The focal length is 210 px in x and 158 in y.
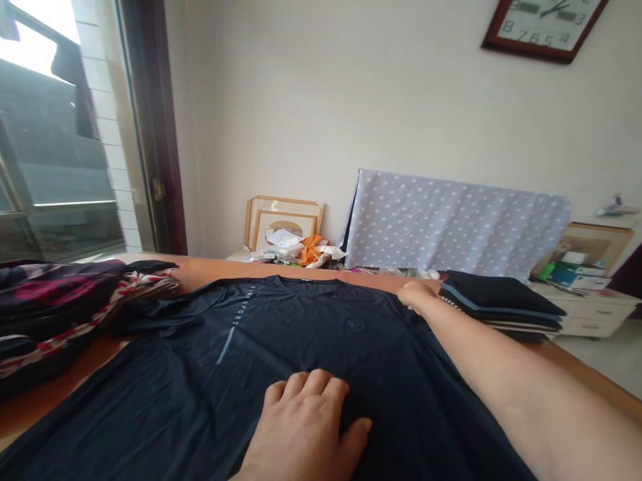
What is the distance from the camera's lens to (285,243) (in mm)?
1338

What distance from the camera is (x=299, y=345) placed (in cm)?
37.0

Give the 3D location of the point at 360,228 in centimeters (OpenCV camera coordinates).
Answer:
(23.0, -8.6, 121.1)

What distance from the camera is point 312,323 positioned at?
434 millimetres

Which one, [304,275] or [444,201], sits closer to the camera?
[304,275]

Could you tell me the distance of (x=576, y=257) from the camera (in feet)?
4.89

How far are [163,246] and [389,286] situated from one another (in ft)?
4.24

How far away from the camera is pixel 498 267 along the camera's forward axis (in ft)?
4.56

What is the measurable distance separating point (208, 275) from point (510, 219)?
1.61m

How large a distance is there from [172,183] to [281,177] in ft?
1.83

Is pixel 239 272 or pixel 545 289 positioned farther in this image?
pixel 545 289

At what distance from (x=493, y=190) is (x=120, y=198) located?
2.04 m

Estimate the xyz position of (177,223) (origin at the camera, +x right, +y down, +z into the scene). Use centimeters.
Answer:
(-81.0, -12.6, 125.6)

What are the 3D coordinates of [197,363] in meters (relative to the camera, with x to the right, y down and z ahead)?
(-0.185, 0.247, 0.321)

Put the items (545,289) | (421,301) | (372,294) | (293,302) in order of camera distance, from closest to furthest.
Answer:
1. (421,301)
2. (293,302)
3. (372,294)
4. (545,289)

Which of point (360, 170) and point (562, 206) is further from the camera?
point (562, 206)

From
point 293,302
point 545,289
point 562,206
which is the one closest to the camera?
point 293,302

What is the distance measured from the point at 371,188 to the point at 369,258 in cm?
54.8

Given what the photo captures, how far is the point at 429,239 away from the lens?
1.27 m

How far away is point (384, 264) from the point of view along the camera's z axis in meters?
1.35

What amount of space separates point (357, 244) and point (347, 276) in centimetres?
59.1

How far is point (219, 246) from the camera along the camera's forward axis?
62.16 inches

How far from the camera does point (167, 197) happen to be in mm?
1178
